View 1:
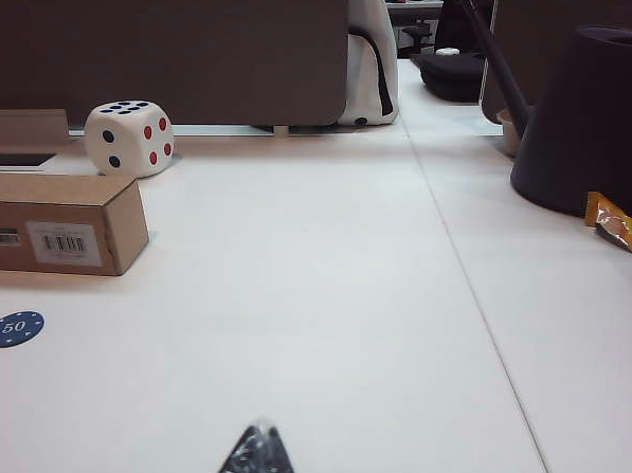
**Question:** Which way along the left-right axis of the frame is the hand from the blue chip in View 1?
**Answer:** Right.

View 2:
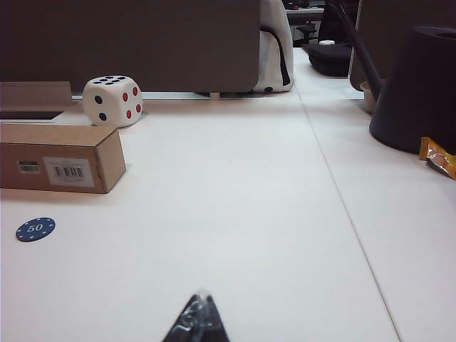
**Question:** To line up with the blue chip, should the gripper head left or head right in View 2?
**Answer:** Left.

